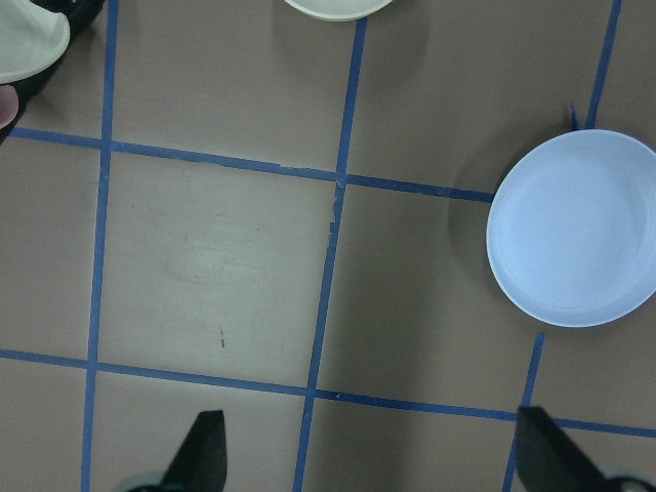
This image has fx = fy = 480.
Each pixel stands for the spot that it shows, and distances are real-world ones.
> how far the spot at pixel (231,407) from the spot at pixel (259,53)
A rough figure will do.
Looks like 378 mm.
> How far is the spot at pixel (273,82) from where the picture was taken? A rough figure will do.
473 mm, roughly.
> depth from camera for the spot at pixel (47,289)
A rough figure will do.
Roughly 506 mm from the viewpoint.
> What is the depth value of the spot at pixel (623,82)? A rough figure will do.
It's 478 mm away.
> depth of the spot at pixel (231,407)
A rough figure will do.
533 mm or so.
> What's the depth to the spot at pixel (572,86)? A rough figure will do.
Roughly 478 mm from the viewpoint.
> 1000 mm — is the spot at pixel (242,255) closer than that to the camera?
Yes.
